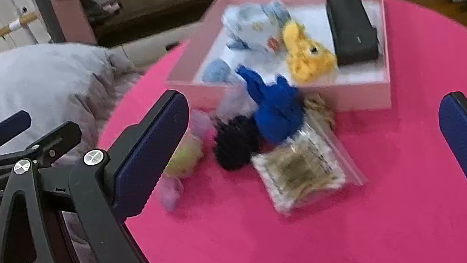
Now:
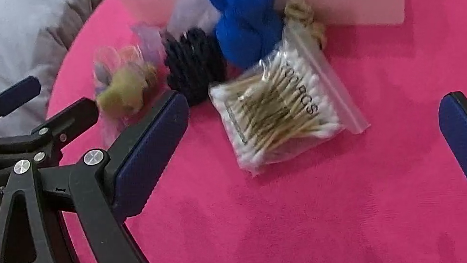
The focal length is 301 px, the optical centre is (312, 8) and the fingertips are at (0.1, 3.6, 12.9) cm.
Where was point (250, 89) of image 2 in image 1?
[284, 157]
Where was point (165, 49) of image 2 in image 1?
[215, 129]
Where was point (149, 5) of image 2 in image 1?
[192, 92]
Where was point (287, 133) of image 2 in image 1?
[310, 186]
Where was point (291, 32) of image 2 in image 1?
[309, 117]
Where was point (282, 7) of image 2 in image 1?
[302, 100]
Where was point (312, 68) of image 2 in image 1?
[326, 142]
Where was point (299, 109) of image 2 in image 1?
[319, 170]
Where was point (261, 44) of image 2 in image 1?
[288, 126]
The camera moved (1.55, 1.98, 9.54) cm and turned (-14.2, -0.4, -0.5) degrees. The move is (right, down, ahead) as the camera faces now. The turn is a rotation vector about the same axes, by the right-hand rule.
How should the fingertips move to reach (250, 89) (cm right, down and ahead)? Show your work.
Same point in image 1: (284, 157)
Lens distortion: large, but it has little effect on this depth
With the camera's turn undone = (284, 157) rotated by (14.2, 0.4, 0.5) degrees = (287, 72)
Shift in x = 287 - 250 = 37 px
Pixels from centre = 287 - 312 = -25 px
Depth = (focal length * move right - pixels from centre * move ahead) / shift = (301 * 1.55 - (-25) * 9.54) / 37 = (466.55 - (-238.5)) / 37 = 705.05 / 37 = 19.1 cm
Right of the camera ~ -4.1 cm
Down from the camera ~ 5.4 cm
Offset = (right, down, depth) - fingertips = (-4.1, 5.4, 19.1) - (0.1, 3.6, 12.9) = (-4.2, 1.8, 6.2) cm
Between the fingers? no
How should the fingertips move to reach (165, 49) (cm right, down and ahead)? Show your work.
Same point in image 1: (215, 129)
Lens distortion: large, but it has little effect on this depth
With the camera's turn undone = (215, 129) rotated by (14.2, 0.4, 0.5) degrees = (223, 48)
Shift in x = 223 - 165 = 58 px
Pixels from centre = 223 - 312 = -89 px
Depth = (focal length * move right - pixels from centre * move ahead) / shift = (301 * 1.55 - (-89) * 9.54) / 58 = (466.55 - (-849.06)) / 58 = 1315.61 / 58 = 22.7 cm
Right of the camera ~ -12.2 cm
Down from the camera ~ 3.4 cm
Offset = (right, down, depth) - fingertips = (-12.2, 3.4, 22.7) - (0.1, 3.6, 12.9) = (-12.3, -0.2, 9.8) cm
Between the fingers? no
